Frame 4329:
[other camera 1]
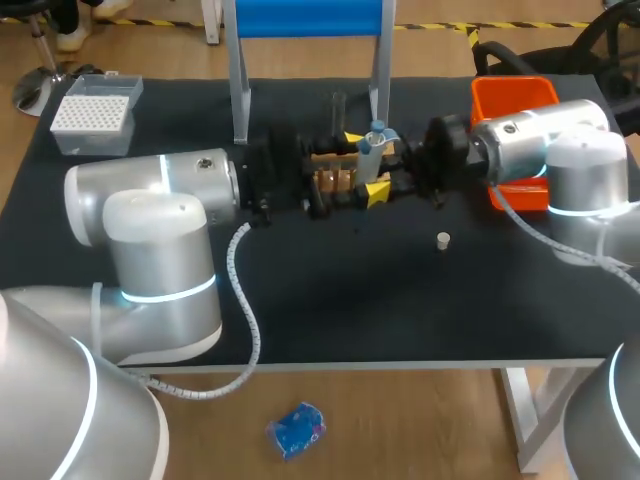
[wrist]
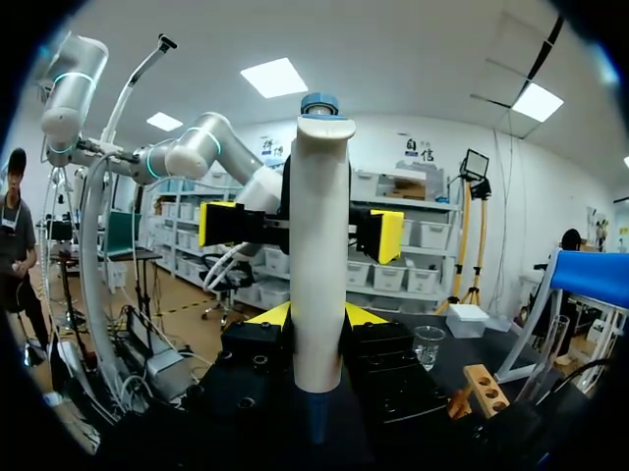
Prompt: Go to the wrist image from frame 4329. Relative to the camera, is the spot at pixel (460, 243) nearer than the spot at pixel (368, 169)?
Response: Yes

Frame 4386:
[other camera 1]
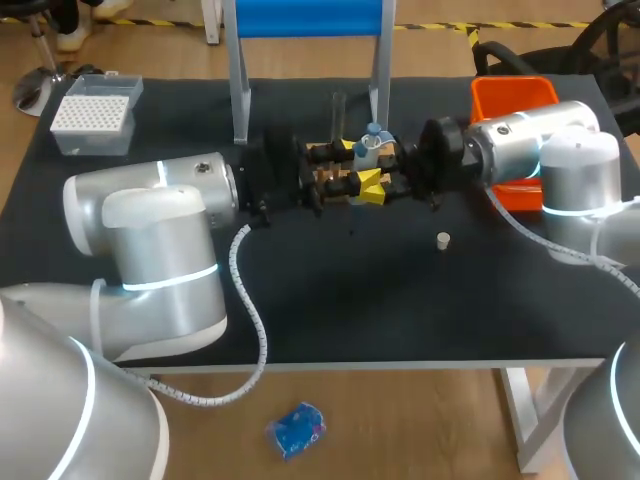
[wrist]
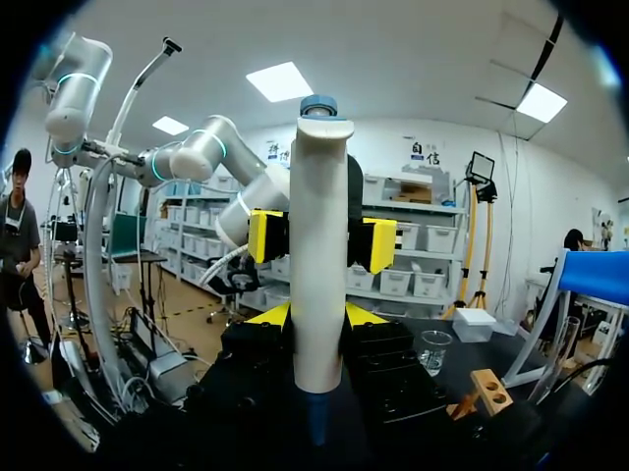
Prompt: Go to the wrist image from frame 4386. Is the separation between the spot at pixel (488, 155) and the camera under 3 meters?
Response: Yes

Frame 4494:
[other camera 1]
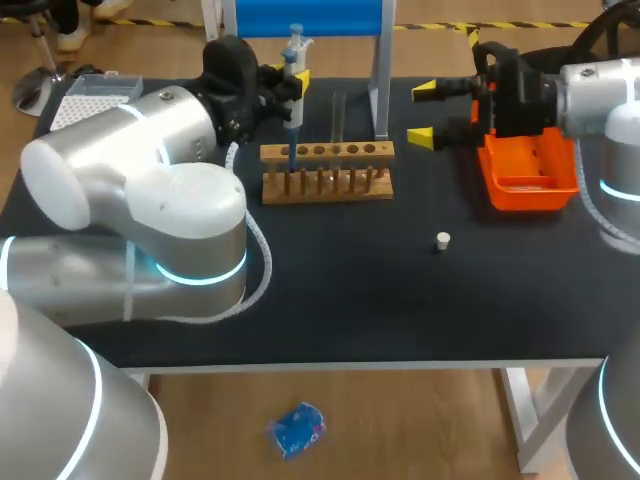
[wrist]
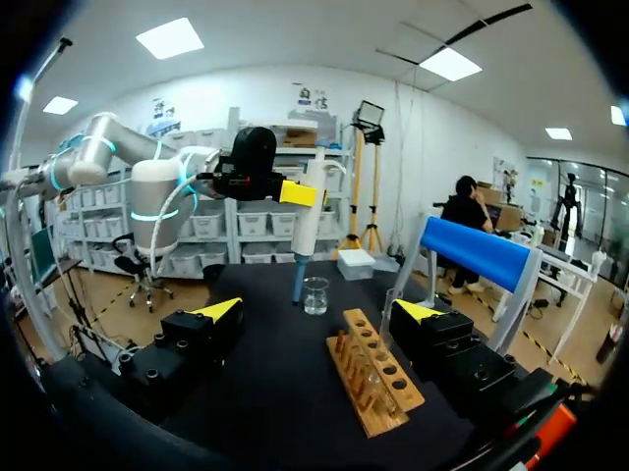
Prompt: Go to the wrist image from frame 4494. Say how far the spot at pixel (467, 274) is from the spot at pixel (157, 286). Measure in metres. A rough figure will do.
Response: Measured in 3D, the distance from the spot at pixel (467, 274) to the spot at pixel (157, 286) is 3.3 meters.

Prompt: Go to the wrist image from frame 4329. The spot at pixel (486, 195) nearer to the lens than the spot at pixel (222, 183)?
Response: Yes

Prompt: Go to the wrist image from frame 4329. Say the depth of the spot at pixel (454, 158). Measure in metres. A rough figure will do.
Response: In camera coordinates, the spot at pixel (454, 158) has a depth of 2.0 meters.

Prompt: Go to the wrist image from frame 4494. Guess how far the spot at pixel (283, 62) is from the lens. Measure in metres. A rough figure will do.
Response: The camera depth at the spot at pixel (283, 62) is 1.9 meters.

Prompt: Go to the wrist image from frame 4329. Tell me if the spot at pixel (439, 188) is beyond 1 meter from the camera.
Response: Yes

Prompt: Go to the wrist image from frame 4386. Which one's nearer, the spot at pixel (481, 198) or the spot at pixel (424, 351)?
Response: The spot at pixel (481, 198) and the spot at pixel (424, 351) differ in depth, and the closer of them is the spot at pixel (424, 351).

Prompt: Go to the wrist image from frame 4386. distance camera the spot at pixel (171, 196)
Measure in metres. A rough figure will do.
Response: The range from the camera to the spot at pixel (171, 196) is 3.0 meters.

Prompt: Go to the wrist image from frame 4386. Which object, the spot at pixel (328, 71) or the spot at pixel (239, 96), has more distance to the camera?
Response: Measured from the camera, the farther of the spot at pixel (328, 71) and the spot at pixel (239, 96) is the spot at pixel (239, 96).

